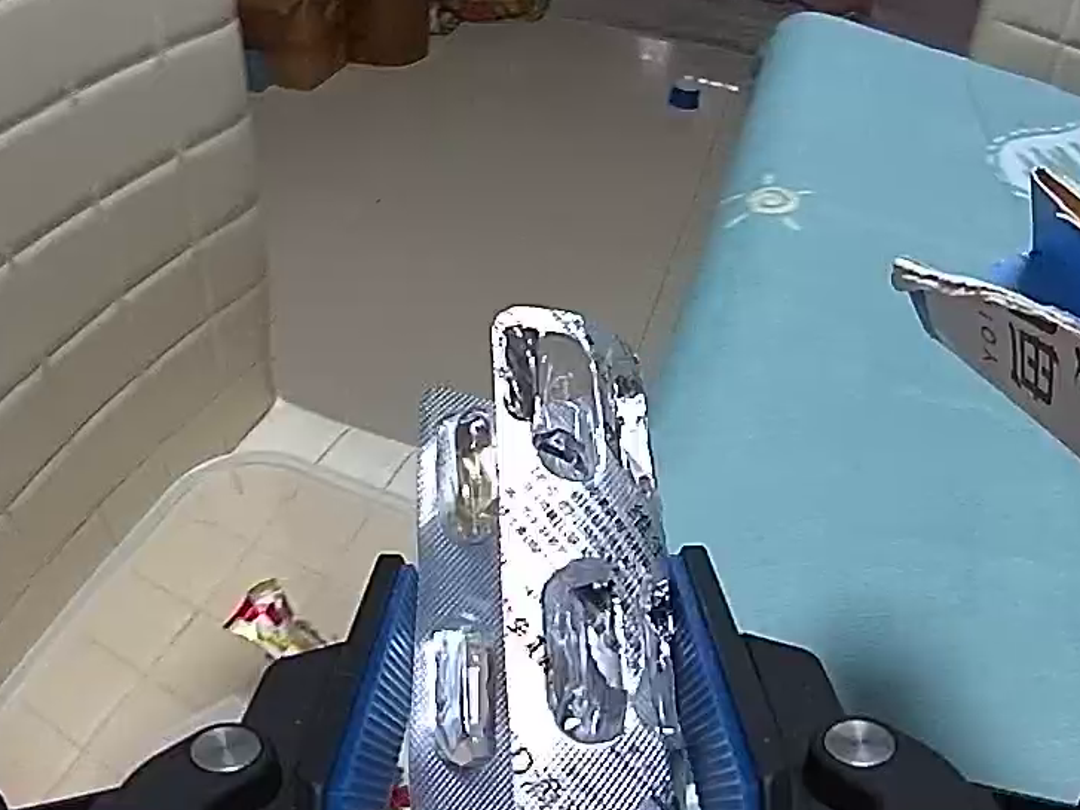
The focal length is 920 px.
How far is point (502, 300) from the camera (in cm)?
155.9
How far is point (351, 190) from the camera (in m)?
1.788
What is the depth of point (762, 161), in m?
0.427
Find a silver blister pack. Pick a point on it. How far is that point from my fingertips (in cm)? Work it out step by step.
Where the fingertips would meet: at (540, 582), depth ≈ 13.1 cm
Silver blister pack: at (544, 746), depth ≈ 9.3 cm
Ahead = object depth - fingertip depth = 9.3 - 13.1 = -3.8 cm
Right of the fingertips ≈ 0.0 cm
Down from the fingertips ≈ 0.9 cm
Distance = √(ahead² + right² + down²) = √((-3.8)² + 0.0² + 0.9²) = 3.9 cm
